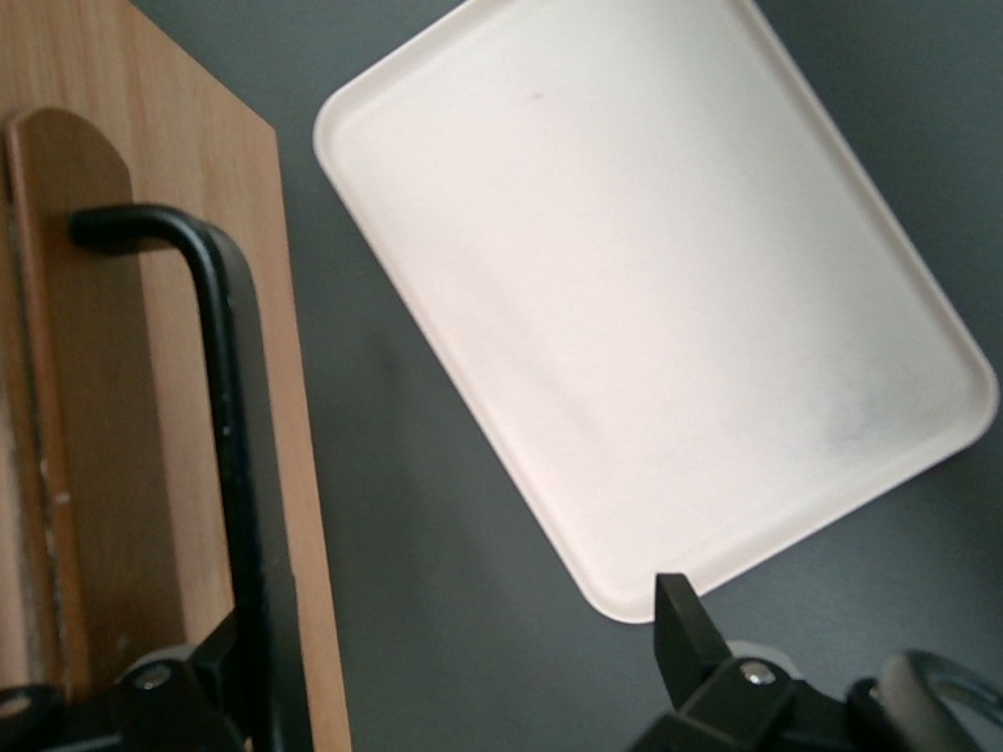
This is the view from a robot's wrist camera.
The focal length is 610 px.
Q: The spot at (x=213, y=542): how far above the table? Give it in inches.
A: Its height is 9.2 inches.
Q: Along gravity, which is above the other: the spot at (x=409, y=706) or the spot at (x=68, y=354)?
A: The spot at (x=68, y=354) is higher.
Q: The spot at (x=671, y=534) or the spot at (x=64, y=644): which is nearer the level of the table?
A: The spot at (x=671, y=534) is lower.
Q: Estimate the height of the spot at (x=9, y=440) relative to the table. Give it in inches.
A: Its height is 11.3 inches.
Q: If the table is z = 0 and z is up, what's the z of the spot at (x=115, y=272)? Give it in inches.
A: It's 10.1 inches up.
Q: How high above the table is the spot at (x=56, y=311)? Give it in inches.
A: Its height is 10.9 inches.
